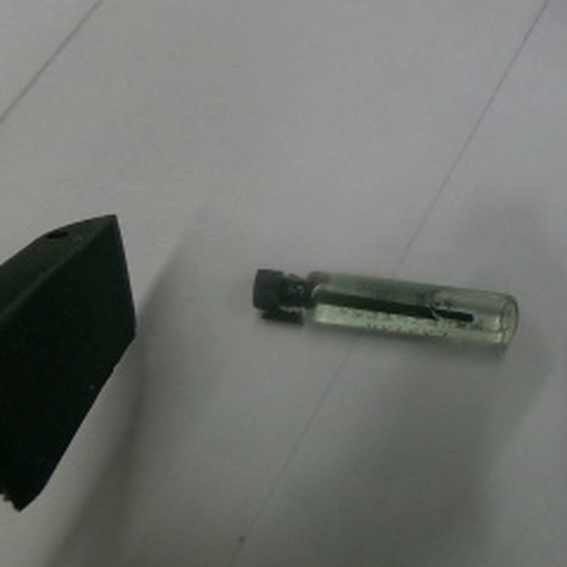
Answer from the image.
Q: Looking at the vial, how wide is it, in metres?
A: 0.010 metres
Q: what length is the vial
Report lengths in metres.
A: 0.055 metres
